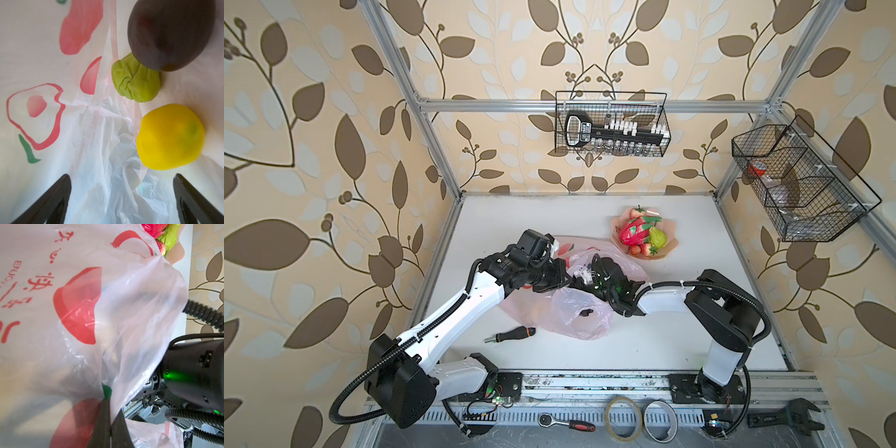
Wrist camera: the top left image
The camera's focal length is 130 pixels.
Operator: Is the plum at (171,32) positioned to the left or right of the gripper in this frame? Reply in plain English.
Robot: Right, that's it.
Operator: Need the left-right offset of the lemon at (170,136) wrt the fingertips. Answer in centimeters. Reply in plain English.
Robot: Roughly 4.4 cm right for the lemon at (170,136).
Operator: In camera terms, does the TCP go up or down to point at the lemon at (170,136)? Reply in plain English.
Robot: I'd say up.
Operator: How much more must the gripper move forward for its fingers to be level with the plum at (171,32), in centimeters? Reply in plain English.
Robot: The plum at (171,32) is 3.2 cm ahead.
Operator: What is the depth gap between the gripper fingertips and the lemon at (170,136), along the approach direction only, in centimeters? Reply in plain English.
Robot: 2.8 cm from the fingertips.
